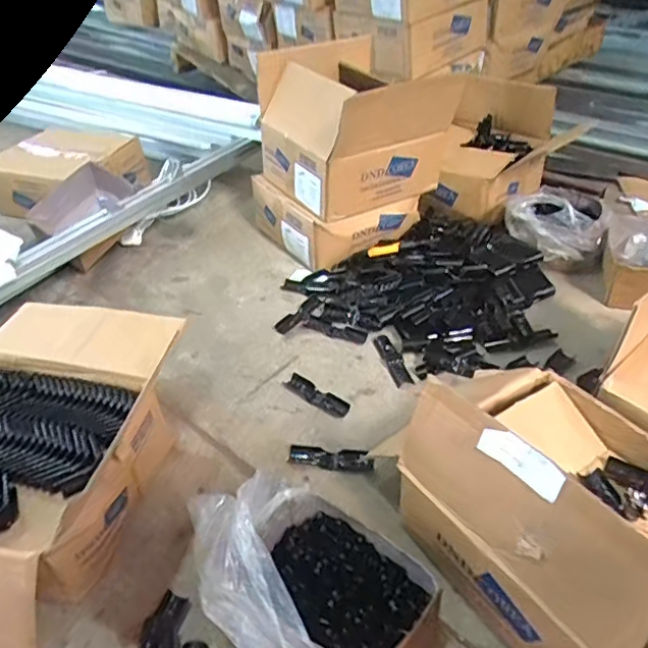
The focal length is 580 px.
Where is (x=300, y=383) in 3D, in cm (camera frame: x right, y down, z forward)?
(-4.1, 10.2, 99.5)

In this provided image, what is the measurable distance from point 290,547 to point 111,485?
0.788 ft

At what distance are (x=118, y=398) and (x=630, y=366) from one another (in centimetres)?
71.8

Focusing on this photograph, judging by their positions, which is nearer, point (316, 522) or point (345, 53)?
point (316, 522)

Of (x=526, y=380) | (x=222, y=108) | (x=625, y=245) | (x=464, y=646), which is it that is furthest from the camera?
(x=222, y=108)

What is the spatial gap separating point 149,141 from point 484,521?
5.081 feet

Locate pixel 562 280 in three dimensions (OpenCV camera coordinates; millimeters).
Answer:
(483, -88, 1181)

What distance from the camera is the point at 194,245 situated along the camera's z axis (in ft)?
4.53

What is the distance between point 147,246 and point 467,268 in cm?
75.4

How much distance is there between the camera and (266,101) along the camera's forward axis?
127.4 centimetres

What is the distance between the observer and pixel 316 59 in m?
1.27

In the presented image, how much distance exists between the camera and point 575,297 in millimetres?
1156

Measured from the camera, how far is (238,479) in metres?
0.86

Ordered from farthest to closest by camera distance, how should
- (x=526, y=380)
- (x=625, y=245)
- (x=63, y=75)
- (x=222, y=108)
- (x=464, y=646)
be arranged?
(x=63, y=75)
(x=222, y=108)
(x=625, y=245)
(x=526, y=380)
(x=464, y=646)

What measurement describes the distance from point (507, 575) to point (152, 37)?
104.96 inches

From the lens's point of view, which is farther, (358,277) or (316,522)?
(358,277)

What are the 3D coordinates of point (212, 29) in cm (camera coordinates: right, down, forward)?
(-36.4, -96.1, 190.3)

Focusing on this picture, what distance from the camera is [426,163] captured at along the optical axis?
1.27m

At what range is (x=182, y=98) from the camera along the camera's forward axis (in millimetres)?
1644

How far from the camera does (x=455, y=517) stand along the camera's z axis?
655 mm

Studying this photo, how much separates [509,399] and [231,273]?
0.69m

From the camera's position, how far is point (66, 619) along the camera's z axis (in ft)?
2.38

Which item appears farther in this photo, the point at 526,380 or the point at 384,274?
the point at 384,274
